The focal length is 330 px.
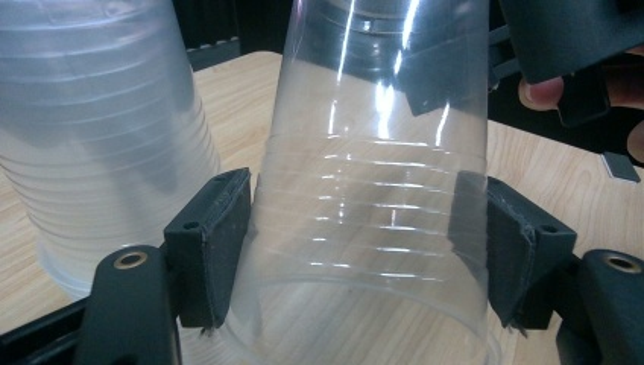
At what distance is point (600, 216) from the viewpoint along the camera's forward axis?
0.264m

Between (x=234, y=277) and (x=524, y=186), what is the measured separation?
0.957 feet

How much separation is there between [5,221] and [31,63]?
0.251m

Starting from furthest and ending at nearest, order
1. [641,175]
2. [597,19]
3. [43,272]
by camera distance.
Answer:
[641,175] > [43,272] > [597,19]

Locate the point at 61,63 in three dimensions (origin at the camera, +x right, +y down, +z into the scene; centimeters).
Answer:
(-5.6, -2.6, 7.1)

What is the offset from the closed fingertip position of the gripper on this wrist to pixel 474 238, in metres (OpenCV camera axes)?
(0.027, 0.006, -0.035)

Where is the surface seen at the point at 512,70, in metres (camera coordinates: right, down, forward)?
(0.078, -0.046, 0.135)

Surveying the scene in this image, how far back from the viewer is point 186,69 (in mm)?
96

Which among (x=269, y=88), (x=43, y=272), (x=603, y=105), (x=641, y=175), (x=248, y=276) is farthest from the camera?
(x=269, y=88)

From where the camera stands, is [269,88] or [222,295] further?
[269,88]

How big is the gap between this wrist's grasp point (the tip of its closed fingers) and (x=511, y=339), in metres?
0.145

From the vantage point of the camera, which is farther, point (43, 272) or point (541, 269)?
point (43, 272)

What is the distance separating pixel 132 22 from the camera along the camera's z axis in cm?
7.5

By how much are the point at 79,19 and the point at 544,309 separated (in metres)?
0.119

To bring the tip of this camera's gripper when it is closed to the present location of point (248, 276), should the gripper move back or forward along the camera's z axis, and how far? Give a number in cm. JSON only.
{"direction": "back", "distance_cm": 2.6}

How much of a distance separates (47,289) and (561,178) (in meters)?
0.409

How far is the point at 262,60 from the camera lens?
51.5 centimetres

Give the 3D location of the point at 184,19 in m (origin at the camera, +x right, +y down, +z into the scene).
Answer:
(-0.839, -0.999, 1.997)

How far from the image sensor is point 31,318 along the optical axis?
0.187 metres

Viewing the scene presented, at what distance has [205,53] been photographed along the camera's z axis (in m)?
2.217

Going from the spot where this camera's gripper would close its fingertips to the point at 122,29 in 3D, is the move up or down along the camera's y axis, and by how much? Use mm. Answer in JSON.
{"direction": "up", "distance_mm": 42}

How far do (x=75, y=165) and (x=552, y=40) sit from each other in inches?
4.48

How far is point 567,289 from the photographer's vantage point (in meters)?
0.068

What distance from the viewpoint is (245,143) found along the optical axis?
0.331 m

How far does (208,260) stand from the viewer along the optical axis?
7.2 cm

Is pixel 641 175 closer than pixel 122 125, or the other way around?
pixel 122 125
